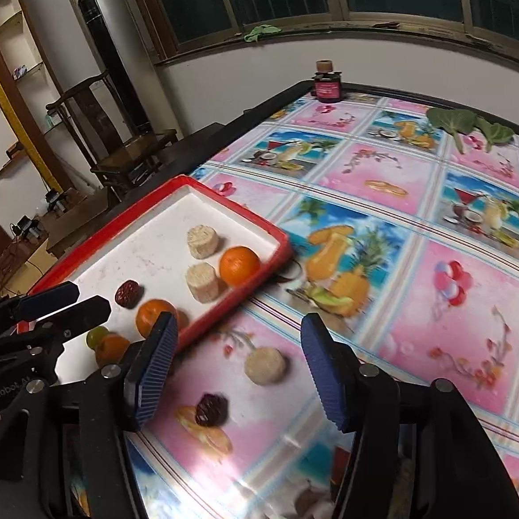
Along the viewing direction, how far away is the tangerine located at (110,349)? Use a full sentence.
The z-distance from the camera to the tangerine located at (110,349) is 19.3 cm.
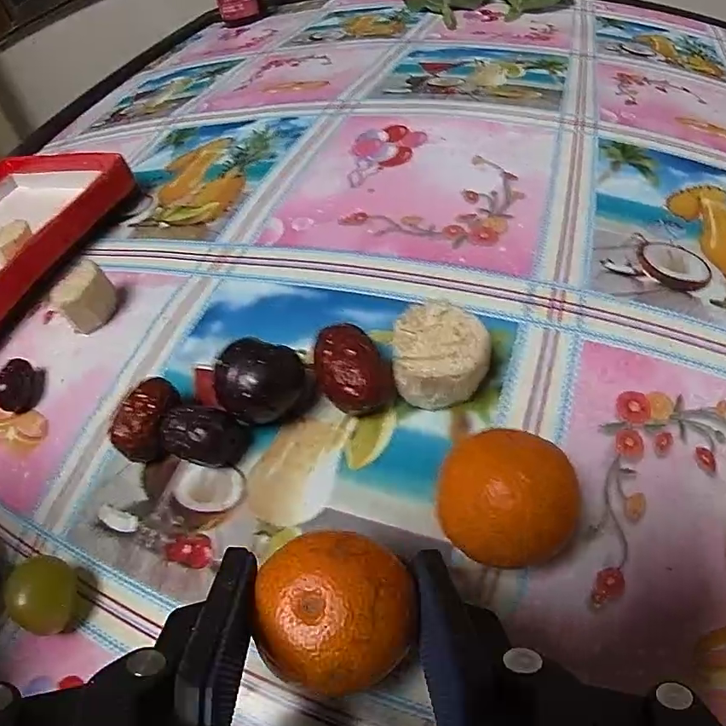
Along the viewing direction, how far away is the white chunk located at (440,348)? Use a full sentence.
The z-distance from the camera to the white chunk located at (440,348) is 15.0 cm.
